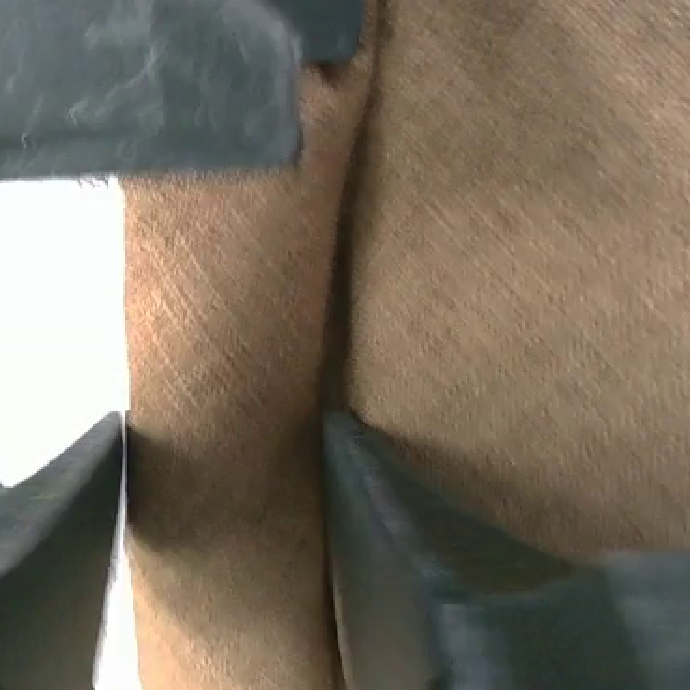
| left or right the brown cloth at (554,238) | right |
